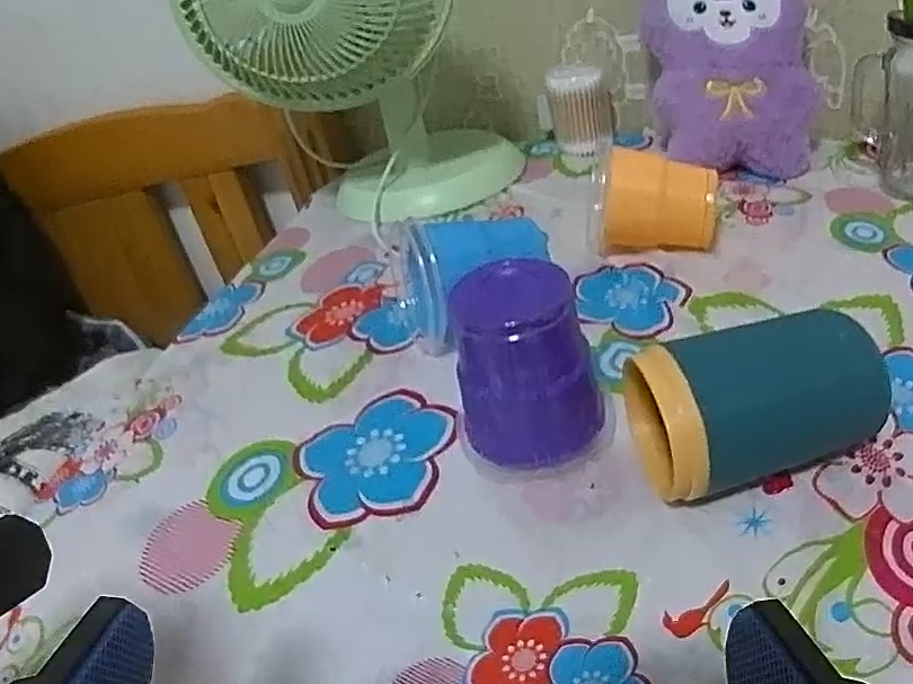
**Question:** Sanity check: how long is the purple cup near column 533, row 406 really?
A) 18.0 centimeters B) 9.2 centimeters
**Answer:** B

**Question:** i need the depth for the orange cup near column 653, row 197
A) 76.3 centimeters B) 281.5 centimeters C) 39.8 centimeters D) 146.6 centimeters
**Answer:** C

**Question:** Is the width of the purple cup near column 533, row 406 above 3 centimeters?
A) Yes B) No
**Answer:** A

